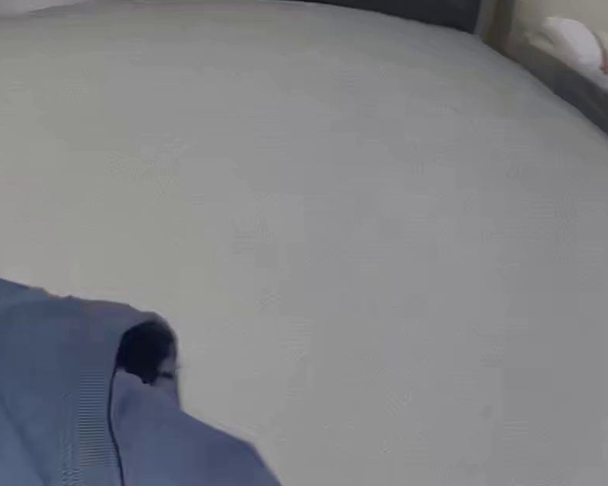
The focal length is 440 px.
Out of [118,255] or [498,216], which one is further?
[498,216]

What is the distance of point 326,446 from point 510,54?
3.197 ft

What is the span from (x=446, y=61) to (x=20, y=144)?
55.0 centimetres

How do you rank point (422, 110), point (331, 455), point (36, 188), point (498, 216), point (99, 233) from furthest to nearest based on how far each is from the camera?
1. point (422, 110)
2. point (498, 216)
3. point (36, 188)
4. point (99, 233)
5. point (331, 455)

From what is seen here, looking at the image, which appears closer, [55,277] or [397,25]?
[55,277]

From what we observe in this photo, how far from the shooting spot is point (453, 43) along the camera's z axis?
759mm

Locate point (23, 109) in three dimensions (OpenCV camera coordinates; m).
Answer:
(-0.212, -0.122, 0.305)

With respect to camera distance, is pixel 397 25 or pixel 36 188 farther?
pixel 397 25

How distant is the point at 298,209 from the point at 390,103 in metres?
0.206

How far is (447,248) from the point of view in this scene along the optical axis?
0.224 m

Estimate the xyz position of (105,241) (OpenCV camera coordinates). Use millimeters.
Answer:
(-86, -3, 183)

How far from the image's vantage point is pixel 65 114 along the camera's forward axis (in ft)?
0.969

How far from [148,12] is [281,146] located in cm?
54.5

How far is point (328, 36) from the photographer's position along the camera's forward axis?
1.896 ft

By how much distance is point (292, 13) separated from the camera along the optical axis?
714 mm

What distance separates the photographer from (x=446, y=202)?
0.852 ft

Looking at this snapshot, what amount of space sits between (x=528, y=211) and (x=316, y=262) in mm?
172

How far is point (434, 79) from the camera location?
0.492 m

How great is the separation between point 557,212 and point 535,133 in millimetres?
172

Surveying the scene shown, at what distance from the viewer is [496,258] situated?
22.9cm

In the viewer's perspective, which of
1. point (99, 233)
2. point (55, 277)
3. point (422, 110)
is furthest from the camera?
point (422, 110)

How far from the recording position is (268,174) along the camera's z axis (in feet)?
0.812

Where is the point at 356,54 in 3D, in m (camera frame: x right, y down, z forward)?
(0.071, -0.225, 0.515)
